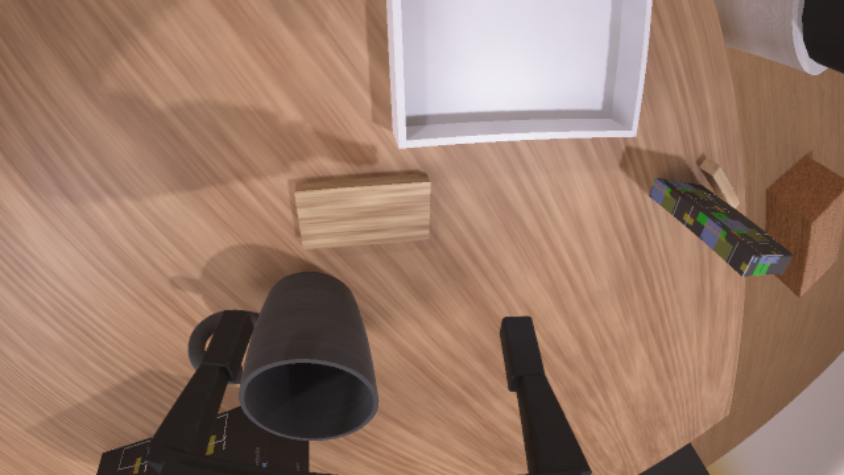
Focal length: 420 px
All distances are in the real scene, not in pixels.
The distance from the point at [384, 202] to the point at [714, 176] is 8.9 in.
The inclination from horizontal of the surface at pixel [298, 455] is 90°.
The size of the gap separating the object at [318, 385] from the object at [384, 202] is 0.8 in.
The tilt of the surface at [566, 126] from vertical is 2°.
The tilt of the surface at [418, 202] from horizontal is 0°.
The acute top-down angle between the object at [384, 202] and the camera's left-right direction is 1°.
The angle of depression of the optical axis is 56°.
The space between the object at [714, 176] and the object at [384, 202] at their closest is 7.9 in.
